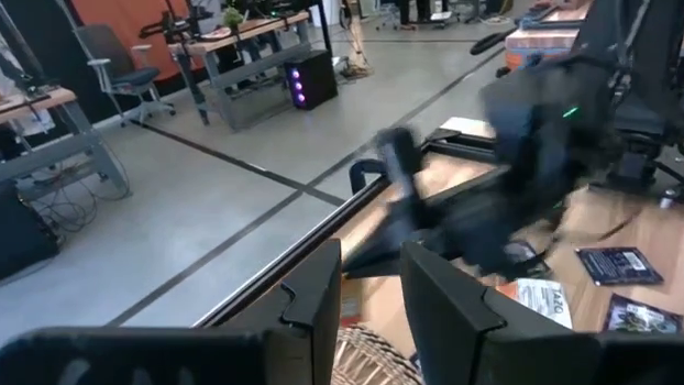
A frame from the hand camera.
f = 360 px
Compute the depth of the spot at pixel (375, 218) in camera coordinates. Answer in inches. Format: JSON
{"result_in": 25.1}
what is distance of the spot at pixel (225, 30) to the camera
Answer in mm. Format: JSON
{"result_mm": 3086}
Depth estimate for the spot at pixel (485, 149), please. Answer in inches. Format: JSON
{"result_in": 30.1}
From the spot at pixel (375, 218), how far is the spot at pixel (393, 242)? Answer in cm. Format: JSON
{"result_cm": 35.0}
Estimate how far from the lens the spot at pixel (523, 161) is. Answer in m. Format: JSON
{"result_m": 0.271}
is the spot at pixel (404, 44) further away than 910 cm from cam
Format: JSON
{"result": false}
